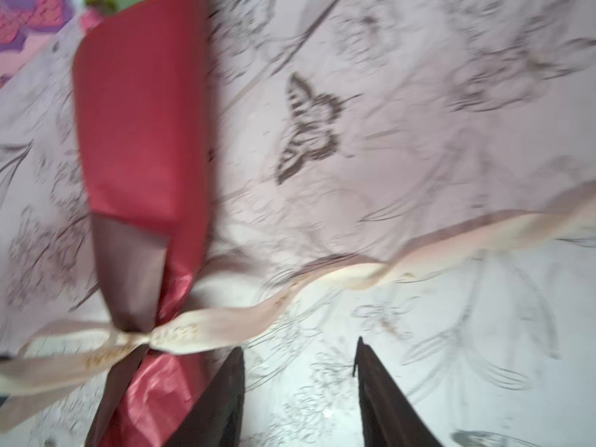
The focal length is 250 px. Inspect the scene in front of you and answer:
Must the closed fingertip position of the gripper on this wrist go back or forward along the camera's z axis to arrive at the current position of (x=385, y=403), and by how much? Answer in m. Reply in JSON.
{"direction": "back", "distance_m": 0.028}

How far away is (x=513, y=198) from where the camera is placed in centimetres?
15.6

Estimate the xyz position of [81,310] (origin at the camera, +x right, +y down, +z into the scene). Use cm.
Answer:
(-26.4, 9.9, 31.1)

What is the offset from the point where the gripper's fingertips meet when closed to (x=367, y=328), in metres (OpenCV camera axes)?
(0.051, 0.023, 0.090)

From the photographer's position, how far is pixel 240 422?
0.090m

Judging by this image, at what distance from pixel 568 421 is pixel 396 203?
14.7cm

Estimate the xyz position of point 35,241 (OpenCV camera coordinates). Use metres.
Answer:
(-0.370, 0.024, 0.358)

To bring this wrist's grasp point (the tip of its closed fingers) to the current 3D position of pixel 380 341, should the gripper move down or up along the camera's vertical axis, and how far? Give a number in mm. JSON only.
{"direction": "down", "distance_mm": 31}

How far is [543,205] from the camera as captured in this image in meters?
0.150

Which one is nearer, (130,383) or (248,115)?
(130,383)

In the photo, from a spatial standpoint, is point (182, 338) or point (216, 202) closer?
point (182, 338)

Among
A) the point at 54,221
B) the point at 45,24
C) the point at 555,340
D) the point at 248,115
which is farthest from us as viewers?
the point at 45,24

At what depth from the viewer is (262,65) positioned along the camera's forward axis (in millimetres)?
230

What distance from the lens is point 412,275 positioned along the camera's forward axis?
17.6cm

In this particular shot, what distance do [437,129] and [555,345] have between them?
0.140 meters

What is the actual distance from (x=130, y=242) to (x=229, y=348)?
0.390 feet

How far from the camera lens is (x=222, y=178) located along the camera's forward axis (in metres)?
0.241

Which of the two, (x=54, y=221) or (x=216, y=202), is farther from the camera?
(x=54, y=221)

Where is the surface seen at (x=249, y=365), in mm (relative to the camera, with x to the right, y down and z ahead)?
(-42, 115, 221)

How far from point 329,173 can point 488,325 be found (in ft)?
0.465

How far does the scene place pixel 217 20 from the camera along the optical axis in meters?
0.253

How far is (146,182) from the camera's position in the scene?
0.623 feet

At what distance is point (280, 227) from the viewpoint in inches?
8.47

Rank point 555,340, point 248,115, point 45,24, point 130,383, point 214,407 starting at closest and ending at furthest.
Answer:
point 214,407 < point 555,340 < point 130,383 < point 248,115 < point 45,24

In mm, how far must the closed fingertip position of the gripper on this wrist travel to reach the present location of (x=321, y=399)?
128

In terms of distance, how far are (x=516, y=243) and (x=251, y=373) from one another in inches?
8.46

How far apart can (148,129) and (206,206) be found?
0.227 ft
